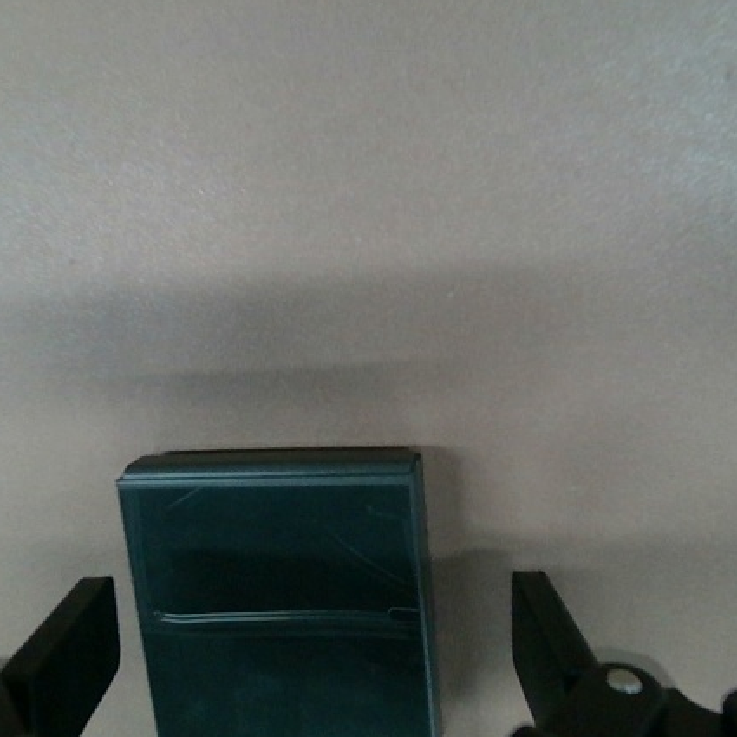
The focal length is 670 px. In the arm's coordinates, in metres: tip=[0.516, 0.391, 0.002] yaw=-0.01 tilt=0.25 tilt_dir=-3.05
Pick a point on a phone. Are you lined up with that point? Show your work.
Phone: pixel (280, 600)
Going straight down, the gripper lands at: (315, 586)
Offset right in the picture ~ -0.002 m
Offset up in the picture ~ 0.007 m (measured parallel to the ground, though from here the point appears below the landing spot)
Picture right, in the arm's axes = (cos(yaw), sin(yaw)) = (cos(-0.01), sin(-0.01)) = (1.000, -0.010)
Picture up, in the arm's axes = (-sin(yaw), cos(yaw)) = (0.010, 1.000)
Move = offset right * picture right + offset up * picture up = -0.002 * (1.000, -0.010) + 0.007 * (0.010, 1.000) = (-0.002, 0.007) m
Target = tip + move = (0.516, 0.391) + (-0.002, 0.007) = (0.514, 0.398) m
Length of the move = sqrt((-0.002)**2 + 0.007**2) = 0.007 m
Lined up (within 0.02 m)? 0.007 < 0.02, so yes
